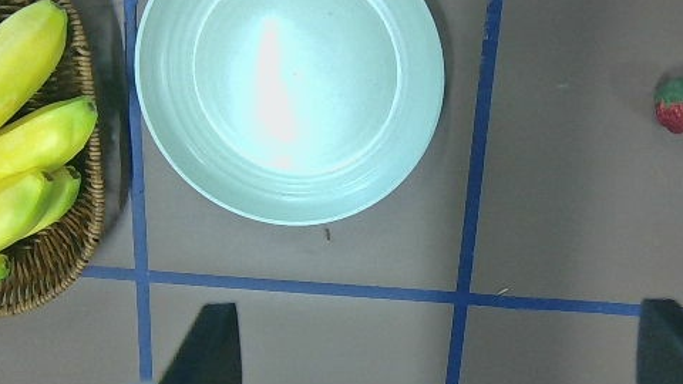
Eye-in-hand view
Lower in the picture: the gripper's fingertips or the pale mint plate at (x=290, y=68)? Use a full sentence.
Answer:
The gripper's fingertips are lower in the picture.
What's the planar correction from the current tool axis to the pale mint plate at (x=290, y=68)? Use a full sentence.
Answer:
To face the pale mint plate head-on, the hand should translate 83 millimeters to the left and 35 millimeters up.
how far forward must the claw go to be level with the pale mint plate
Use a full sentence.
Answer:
Along where the gripper points, the separation between its tips and the pale mint plate is 293 millimeters.
